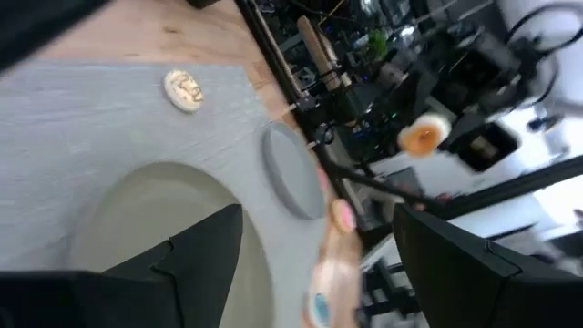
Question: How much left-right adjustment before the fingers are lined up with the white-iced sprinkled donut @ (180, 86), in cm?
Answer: Roughly 13.8 centimeters to the left.

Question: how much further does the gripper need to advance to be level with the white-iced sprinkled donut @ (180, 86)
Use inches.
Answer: It's 9.6 inches.

